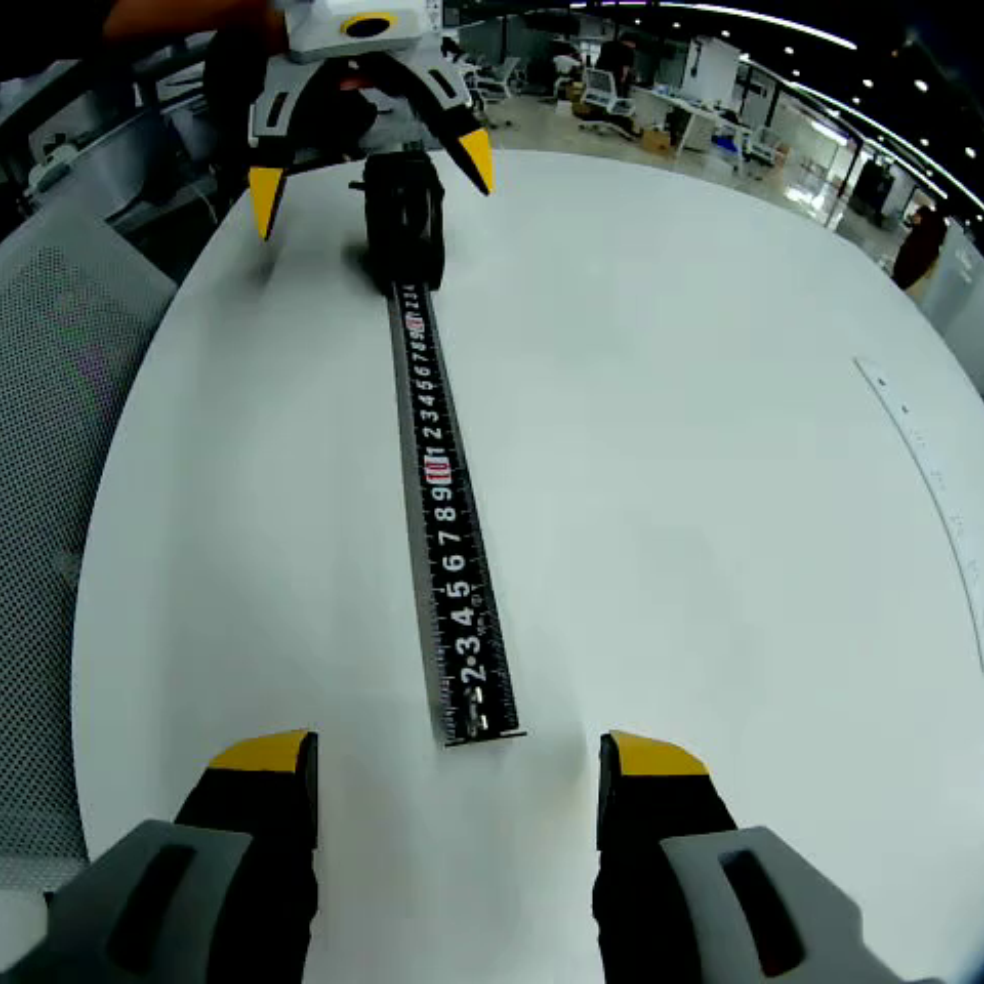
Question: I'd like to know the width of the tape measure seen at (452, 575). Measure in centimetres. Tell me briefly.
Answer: The tape measure seen at (452, 575) measures 2.6 centimetres across.

